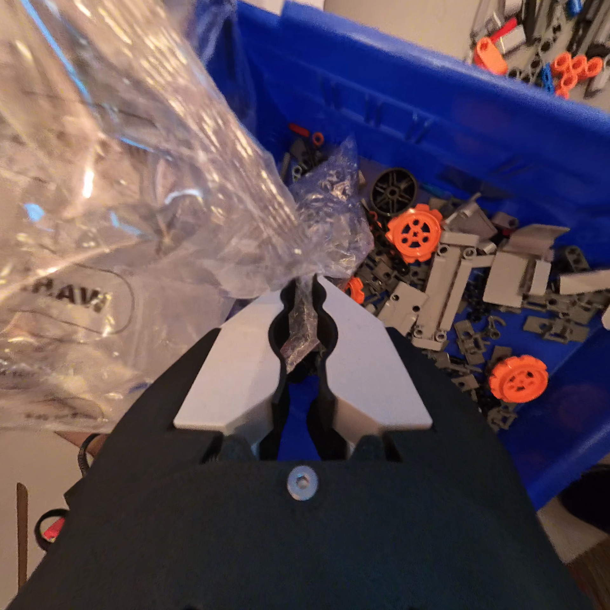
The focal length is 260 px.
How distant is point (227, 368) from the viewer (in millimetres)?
78

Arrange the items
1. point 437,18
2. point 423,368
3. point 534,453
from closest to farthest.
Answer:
point 423,368 < point 437,18 < point 534,453

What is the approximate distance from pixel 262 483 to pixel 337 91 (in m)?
0.156

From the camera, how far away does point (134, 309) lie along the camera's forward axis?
4.33 inches

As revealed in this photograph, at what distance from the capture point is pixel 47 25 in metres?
0.075

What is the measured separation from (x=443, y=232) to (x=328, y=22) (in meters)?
0.130

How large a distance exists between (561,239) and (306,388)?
0.210 metres

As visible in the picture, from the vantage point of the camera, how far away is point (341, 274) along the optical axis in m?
0.138

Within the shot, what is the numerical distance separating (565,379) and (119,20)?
0.306 m

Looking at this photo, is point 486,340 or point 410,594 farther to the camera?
point 486,340

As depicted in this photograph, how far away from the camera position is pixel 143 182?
8.9 centimetres

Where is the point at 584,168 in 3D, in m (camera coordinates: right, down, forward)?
(0.110, -0.054, 0.101)

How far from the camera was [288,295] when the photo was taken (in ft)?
0.392

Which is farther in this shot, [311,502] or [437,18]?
[437,18]

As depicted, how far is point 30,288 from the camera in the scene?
0.094 meters

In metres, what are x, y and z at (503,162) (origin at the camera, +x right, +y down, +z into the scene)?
(0.091, -0.066, 0.118)

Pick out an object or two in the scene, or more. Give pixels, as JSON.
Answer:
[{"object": "crumpled clear plastic bag", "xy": [138, 185]}]

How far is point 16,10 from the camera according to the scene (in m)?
0.072
